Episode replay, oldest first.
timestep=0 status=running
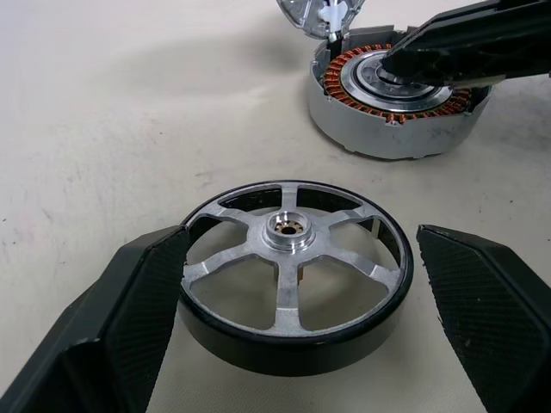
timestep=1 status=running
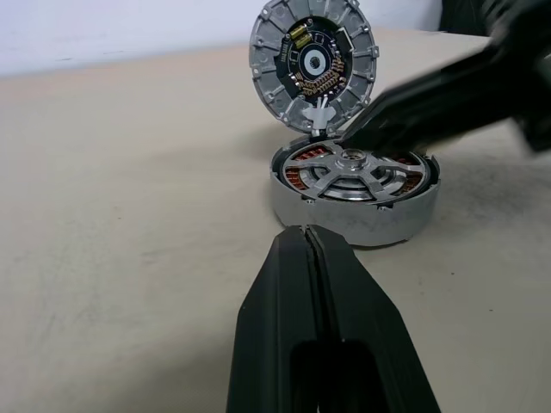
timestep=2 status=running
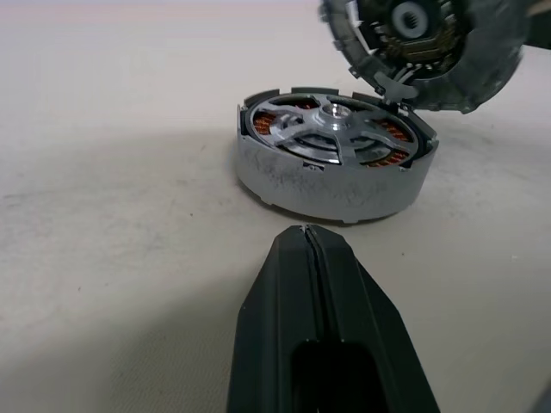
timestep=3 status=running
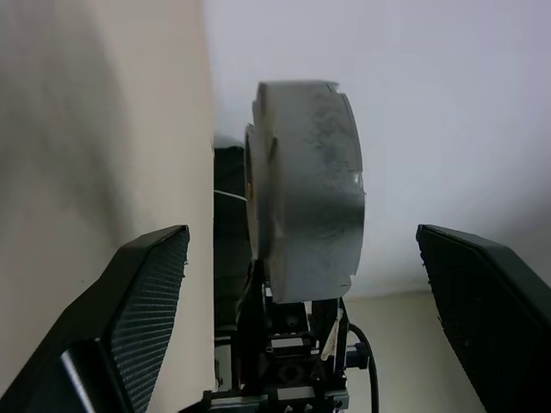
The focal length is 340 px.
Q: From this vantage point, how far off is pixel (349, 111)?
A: 4.1 inches
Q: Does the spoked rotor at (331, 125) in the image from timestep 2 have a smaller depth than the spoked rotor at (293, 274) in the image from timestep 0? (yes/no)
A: no
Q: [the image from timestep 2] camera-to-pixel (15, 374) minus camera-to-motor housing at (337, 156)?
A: -2.2 inches
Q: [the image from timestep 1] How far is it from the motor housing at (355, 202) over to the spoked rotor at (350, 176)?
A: 1.1 inches
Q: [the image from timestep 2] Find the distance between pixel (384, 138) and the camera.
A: 6.3 inches
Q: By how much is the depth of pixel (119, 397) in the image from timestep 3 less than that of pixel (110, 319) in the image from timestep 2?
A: 1.6 inches
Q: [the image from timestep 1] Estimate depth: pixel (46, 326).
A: 5.8 inches
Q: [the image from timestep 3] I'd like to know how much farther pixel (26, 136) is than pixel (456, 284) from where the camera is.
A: 1.6 inches
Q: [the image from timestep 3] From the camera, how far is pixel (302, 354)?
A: 7.7 inches
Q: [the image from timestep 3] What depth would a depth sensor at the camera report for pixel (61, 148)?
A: 5.6 inches
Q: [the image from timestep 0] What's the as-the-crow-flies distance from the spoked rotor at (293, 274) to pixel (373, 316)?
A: 1.1 inches
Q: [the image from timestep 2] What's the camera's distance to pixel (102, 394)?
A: 3.3 inches
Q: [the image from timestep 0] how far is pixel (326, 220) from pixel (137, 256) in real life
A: 2.9 inches
